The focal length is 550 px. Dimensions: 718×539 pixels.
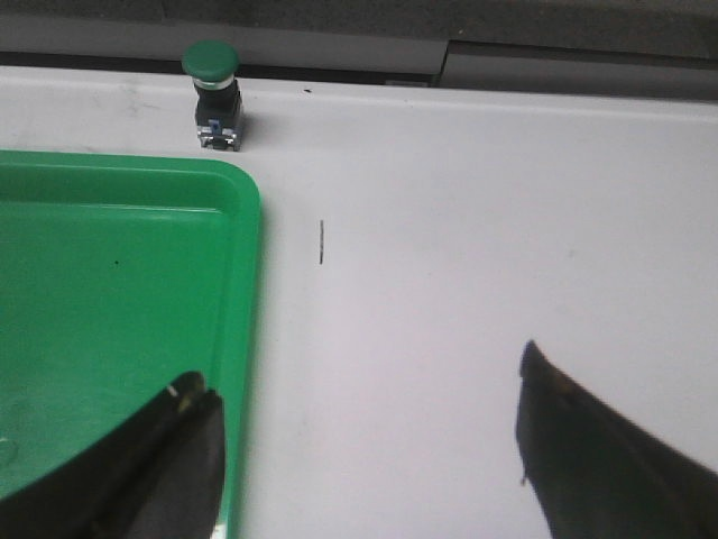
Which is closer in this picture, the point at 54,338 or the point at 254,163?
the point at 54,338

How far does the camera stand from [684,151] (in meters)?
0.483

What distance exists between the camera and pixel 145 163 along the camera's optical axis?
0.381m

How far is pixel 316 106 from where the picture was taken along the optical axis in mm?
471

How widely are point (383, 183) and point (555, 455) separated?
1.149 ft

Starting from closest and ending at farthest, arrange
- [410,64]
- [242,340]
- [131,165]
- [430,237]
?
[242,340]
[131,165]
[430,237]
[410,64]

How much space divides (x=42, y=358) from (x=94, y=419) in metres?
0.052

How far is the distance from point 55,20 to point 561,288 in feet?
1.414

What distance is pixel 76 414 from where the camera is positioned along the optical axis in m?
0.317

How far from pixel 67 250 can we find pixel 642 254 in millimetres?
411

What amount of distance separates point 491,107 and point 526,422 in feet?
1.391

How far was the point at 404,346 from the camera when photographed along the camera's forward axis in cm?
36.1

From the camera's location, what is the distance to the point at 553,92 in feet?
1.688

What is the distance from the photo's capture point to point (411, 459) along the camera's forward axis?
12.75 inches

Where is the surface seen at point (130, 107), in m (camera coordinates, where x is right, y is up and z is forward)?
(-0.181, 0.120, 0.448)

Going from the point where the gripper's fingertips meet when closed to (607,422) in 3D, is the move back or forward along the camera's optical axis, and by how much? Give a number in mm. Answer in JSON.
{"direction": "back", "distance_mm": 31}

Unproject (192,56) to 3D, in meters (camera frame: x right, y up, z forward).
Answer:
(-0.111, 0.136, 0.379)

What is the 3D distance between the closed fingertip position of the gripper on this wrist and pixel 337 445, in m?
0.222

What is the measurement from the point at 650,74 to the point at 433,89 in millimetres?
194

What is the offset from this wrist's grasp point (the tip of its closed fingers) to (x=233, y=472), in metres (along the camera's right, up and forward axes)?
(-0.065, -0.079, 0.168)

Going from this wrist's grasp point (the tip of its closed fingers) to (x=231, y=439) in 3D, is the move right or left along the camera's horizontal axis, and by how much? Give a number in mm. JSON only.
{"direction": "left", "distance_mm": 68}

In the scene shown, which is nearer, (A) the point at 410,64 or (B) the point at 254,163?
(B) the point at 254,163

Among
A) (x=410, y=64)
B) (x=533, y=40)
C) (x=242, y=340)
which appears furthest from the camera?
(x=410, y=64)

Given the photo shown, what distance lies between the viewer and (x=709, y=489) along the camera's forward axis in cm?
6.8

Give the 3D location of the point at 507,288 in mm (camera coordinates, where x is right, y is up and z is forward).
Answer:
(108, -22, 393)

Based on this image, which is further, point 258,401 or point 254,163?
point 254,163

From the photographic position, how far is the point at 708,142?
0.492 m
